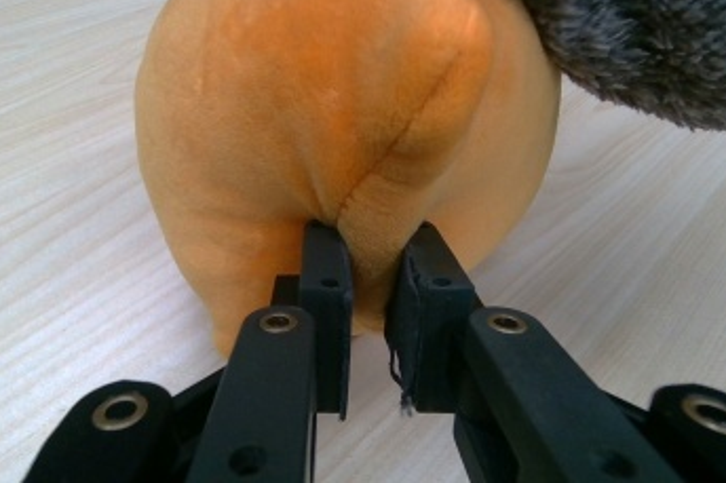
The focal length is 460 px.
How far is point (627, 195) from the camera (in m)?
0.224
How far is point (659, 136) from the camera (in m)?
0.252
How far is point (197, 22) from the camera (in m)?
0.076
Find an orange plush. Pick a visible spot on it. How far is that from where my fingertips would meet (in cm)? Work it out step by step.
Where the fingertips would meet: pixel (366, 260), depth ≈ 11.4 cm
Orange plush: pixel (351, 95), depth ≈ 6.9 cm
Forward = object depth − fingertip depth = 6.9 − 11.4 = -4.5 cm
Right of the fingertips ≈ -0.6 cm
Down from the fingertips ≈ -2.8 cm
Distance = √(forward² + right² + down²) = √((-4.5)² + (-0.6)² + (-2.8)²) = 5.3 cm
